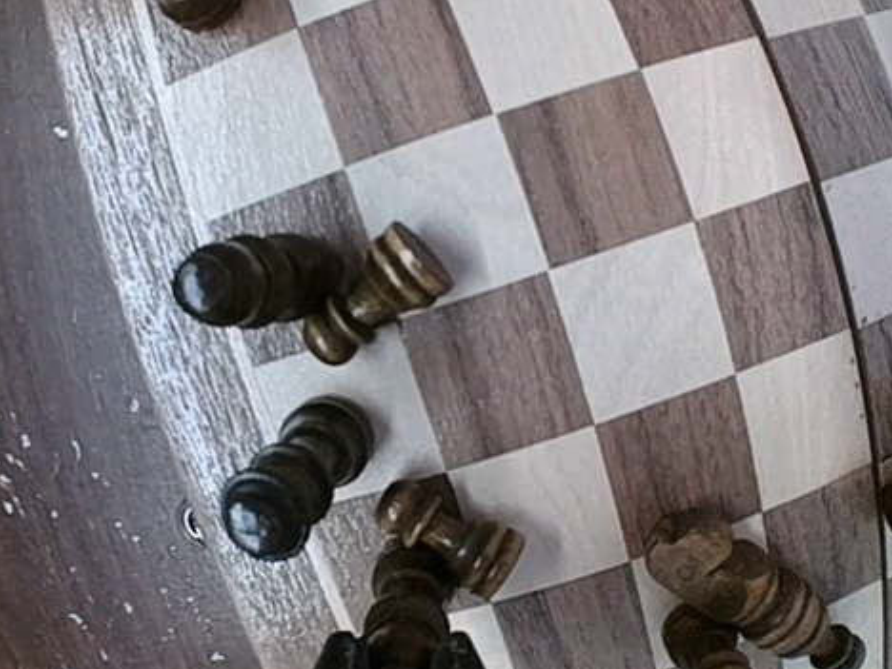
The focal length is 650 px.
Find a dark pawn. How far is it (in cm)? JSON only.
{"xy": [273, 502], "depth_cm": 7.9}
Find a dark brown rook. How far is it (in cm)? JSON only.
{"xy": [481, 553], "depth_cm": 11.2}
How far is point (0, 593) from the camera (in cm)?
16.9
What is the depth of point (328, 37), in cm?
11.9
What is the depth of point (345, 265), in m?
0.122
